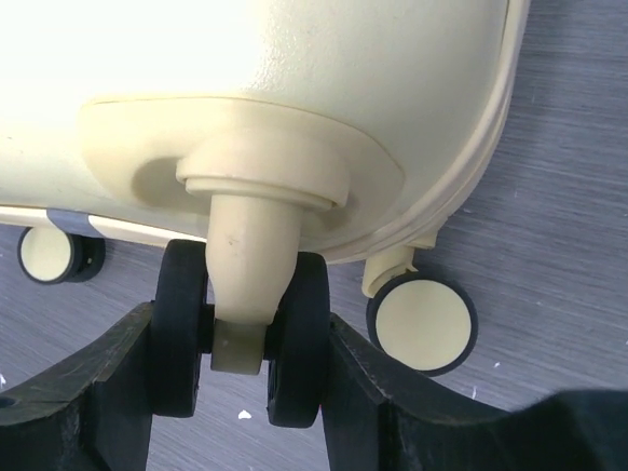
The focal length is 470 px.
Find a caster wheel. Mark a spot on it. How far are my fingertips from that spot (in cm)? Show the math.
Where the fingertips would meet: pixel (239, 321), depth ~ 14.9 cm
Caster wheel: pixel (421, 313), depth ~ 25.4 cm
Forward = object depth - fingertip depth = 25.4 - 14.9 = 10.5 cm
Right of the fingertips ~ 9.7 cm
Down from the fingertips ~ 0.9 cm
Total distance = sqrt(forward**2 + right**2 + down**2) = sqrt(10.5**2 + 9.7**2 + 0.9**2) = 14.3 cm
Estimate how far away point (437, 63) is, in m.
0.11
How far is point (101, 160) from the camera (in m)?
0.13
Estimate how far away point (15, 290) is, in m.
0.47
